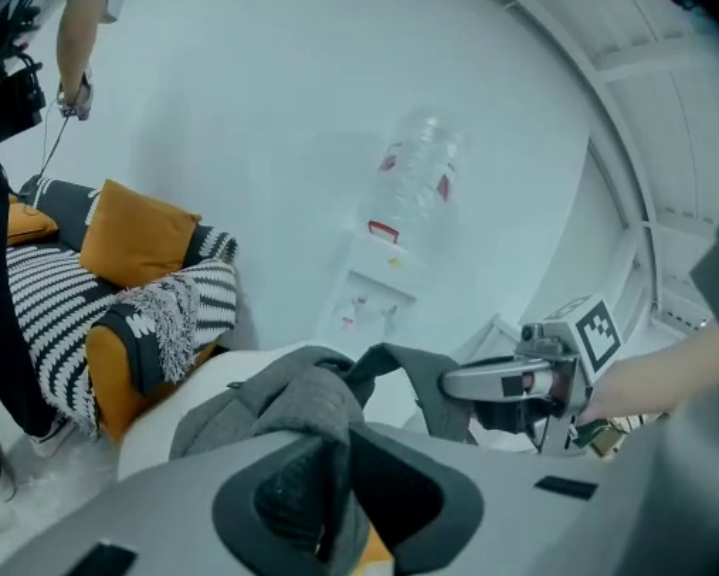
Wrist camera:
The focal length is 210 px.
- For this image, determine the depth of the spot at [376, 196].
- 67.1 centimetres
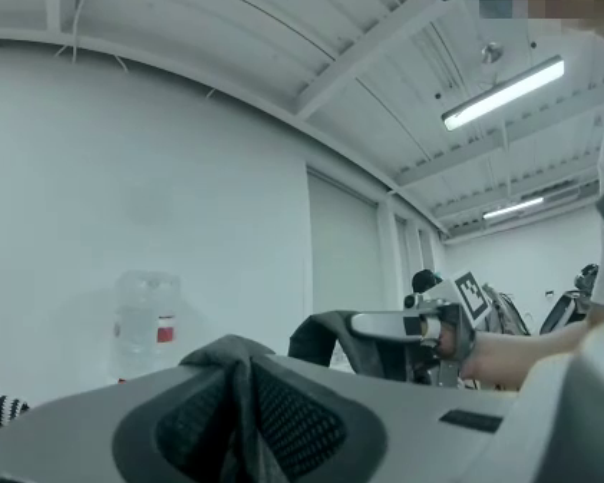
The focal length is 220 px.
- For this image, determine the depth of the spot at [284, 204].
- 162.7 centimetres
